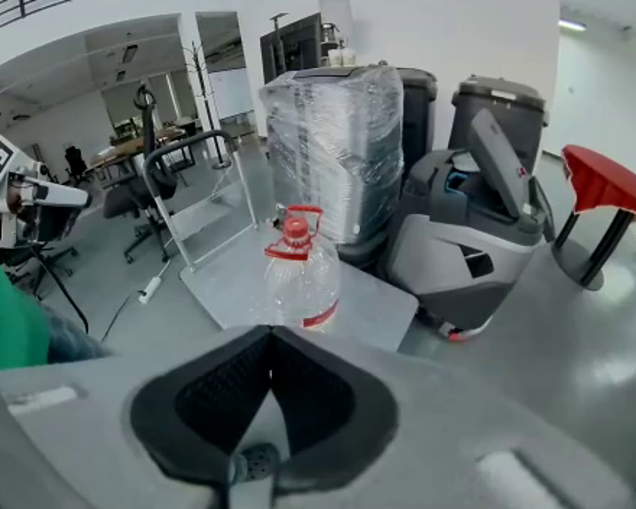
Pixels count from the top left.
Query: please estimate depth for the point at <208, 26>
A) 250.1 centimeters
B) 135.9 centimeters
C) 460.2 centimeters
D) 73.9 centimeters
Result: A) 250.1 centimeters
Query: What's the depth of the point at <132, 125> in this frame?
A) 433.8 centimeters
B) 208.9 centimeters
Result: A) 433.8 centimeters
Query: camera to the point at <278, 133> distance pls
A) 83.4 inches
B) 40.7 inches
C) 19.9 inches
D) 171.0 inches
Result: B) 40.7 inches
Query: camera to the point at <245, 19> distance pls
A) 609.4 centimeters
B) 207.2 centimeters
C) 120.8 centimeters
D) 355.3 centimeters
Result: B) 207.2 centimeters
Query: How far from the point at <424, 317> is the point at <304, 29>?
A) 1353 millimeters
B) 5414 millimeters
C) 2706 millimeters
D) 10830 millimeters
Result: C) 2706 millimeters
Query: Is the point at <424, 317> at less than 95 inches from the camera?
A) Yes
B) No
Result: A) Yes
